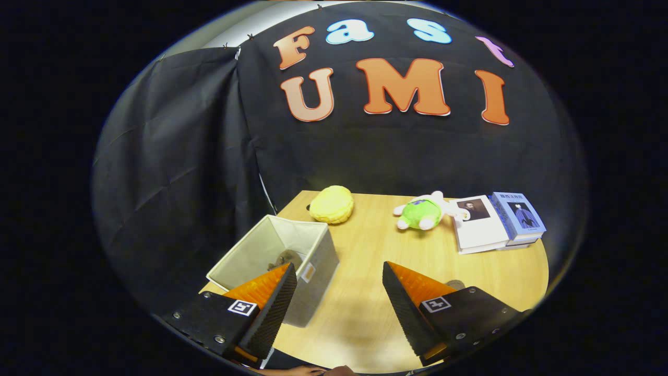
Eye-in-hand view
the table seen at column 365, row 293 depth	0.346 m
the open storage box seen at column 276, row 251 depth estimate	0.468 m
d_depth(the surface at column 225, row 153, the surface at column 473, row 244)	0.420 m
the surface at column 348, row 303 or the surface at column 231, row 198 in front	the surface at column 348, row 303
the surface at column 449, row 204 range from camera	0.429 m
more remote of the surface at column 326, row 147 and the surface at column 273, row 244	the surface at column 326, row 147
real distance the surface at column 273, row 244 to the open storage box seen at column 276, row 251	0.030 m
